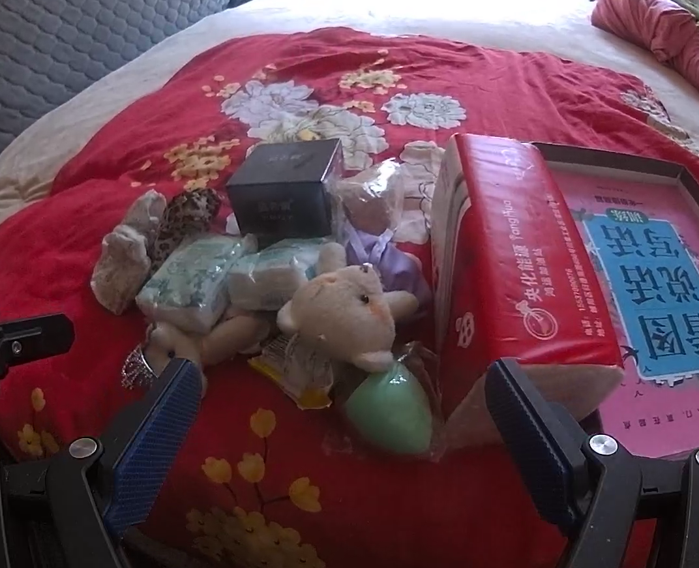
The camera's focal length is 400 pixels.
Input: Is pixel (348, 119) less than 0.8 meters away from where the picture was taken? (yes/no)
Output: Yes.
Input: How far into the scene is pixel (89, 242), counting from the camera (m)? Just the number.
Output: 0.325
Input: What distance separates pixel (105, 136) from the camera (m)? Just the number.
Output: 0.442
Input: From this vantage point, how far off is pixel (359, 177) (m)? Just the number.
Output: 0.287
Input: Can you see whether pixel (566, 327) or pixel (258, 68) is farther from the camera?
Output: pixel (258, 68)
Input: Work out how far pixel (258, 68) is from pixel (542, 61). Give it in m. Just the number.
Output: 0.482
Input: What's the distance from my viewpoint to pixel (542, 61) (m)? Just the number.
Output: 0.550
